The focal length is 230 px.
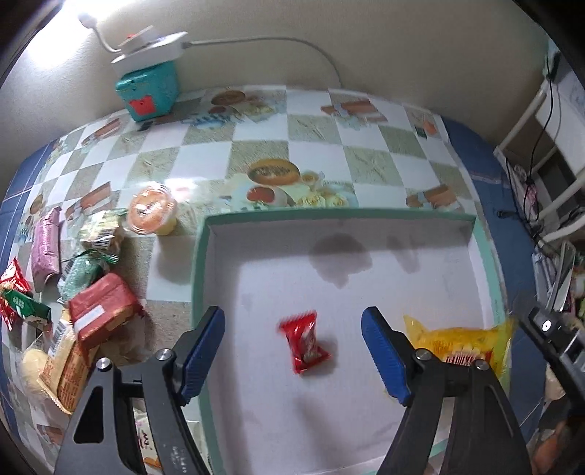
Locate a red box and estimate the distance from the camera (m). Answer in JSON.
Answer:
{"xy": [104, 311], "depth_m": 0.124}

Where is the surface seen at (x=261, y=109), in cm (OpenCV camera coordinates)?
(-4.1, -19.5, 26.2)

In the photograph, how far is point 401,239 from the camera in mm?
200

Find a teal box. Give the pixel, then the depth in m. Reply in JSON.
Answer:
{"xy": [148, 91], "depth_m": 0.201}

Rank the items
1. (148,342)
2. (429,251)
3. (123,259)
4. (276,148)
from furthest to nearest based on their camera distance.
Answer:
(276,148), (429,251), (123,259), (148,342)

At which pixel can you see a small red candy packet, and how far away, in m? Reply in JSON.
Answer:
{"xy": [303, 342], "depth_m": 0.148}

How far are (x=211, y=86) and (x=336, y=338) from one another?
39.3cm

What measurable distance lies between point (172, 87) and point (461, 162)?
472mm

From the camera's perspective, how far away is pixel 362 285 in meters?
0.181

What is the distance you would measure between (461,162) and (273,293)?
356 mm

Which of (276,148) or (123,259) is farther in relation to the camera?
(276,148)

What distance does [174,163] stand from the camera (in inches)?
8.51

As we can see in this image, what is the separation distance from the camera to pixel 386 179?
229mm

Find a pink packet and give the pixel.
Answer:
[46, 249]

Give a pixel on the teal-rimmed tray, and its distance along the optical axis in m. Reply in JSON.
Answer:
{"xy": [328, 216], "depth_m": 0.178}

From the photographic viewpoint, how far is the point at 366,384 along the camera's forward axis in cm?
15.0

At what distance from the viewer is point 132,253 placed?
6.93 inches

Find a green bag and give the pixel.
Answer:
(82, 270)

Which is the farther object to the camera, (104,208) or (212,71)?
(212,71)

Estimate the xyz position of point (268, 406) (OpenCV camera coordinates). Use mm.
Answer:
(-17, 117, 139)

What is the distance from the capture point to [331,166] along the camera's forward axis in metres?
0.229

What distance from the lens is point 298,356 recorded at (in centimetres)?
14.7

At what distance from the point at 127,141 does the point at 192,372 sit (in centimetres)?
32.9
